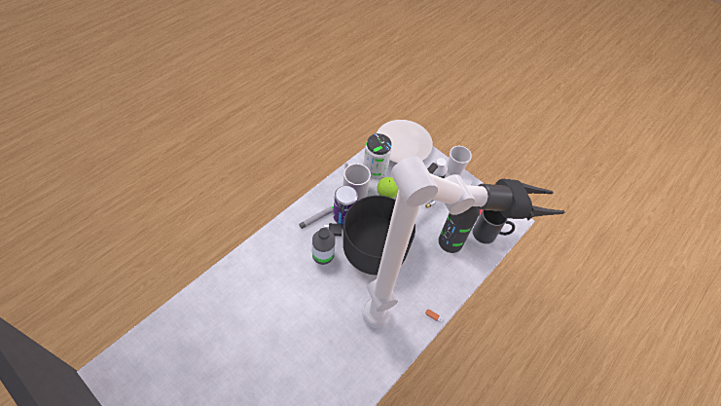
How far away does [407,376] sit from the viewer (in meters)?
2.046

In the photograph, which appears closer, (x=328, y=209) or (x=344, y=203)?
(x=344, y=203)

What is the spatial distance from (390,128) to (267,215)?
94.2 centimetres

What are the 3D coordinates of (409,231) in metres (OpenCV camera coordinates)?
(0.092, 0.053, 0.936)

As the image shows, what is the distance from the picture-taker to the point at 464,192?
3.335 feet

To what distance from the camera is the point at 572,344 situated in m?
2.173

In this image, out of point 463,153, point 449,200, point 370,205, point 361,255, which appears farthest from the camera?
point 463,153

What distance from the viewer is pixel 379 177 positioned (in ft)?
5.238

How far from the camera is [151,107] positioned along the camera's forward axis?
271.6 cm

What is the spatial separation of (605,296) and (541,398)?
0.607 meters

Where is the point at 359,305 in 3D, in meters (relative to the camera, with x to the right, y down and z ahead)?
(-0.002, 0.279, 1.369)

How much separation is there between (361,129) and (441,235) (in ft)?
4.593

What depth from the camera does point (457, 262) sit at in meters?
1.464

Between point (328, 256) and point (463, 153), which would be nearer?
point (328, 256)

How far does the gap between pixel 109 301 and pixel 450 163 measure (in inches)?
60.59

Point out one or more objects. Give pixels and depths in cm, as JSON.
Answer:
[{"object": "bottle", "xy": [323, 246], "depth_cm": 134.7}, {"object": "cup", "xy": [458, 156], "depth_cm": 162.5}, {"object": "mug", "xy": [488, 230], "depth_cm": 144.1}, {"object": "plate", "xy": [407, 139], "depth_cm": 170.1}]

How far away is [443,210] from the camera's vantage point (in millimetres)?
1558

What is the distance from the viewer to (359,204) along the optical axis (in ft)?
4.710
